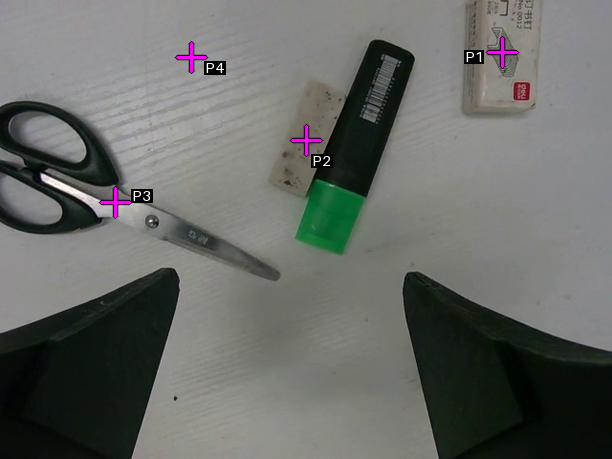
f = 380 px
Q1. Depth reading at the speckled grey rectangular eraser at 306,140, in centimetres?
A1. About 18.2cm.

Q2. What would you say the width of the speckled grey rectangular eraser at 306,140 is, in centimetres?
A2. About 1.9cm.

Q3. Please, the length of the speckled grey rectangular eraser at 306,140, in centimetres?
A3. About 5.5cm.

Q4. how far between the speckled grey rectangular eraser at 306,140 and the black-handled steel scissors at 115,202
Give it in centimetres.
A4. About 10.3cm.

